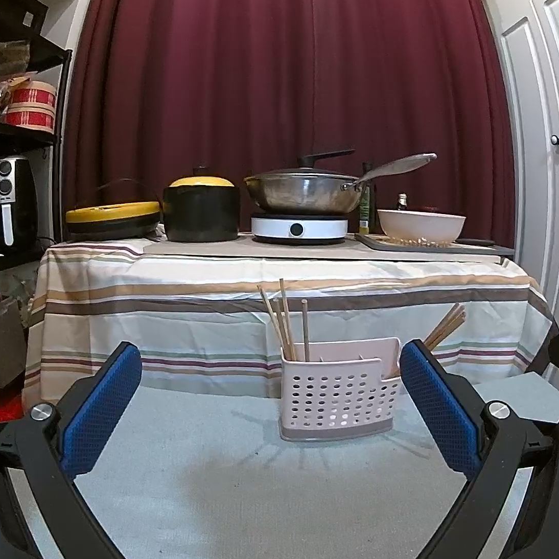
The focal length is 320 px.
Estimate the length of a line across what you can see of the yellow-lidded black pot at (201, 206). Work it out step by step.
Actual size ≈ 20.5 cm
Opposite edges: (163, 204), (238, 204)
Apparent size = 238 − 163 = 75 px
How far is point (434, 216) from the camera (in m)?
0.636
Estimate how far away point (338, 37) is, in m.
0.968
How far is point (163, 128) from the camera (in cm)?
105.7
